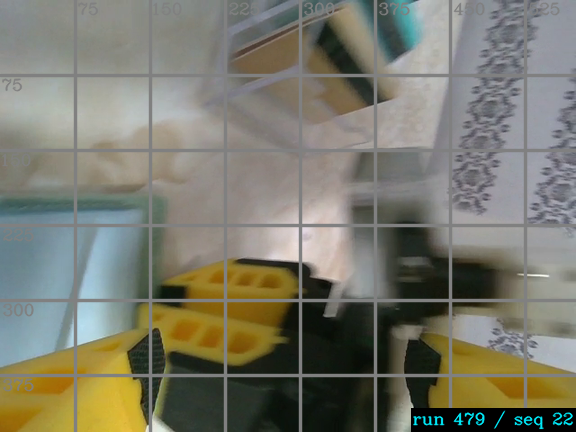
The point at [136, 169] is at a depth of 13.9 cm.
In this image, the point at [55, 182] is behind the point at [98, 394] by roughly 5.1 cm.
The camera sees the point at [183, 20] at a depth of 13.9 cm.
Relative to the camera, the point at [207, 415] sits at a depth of 11.8 cm.
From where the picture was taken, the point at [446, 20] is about 49.0 cm away.
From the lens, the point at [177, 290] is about 15.4 cm away.
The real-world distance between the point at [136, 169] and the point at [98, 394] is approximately 9.4 cm.
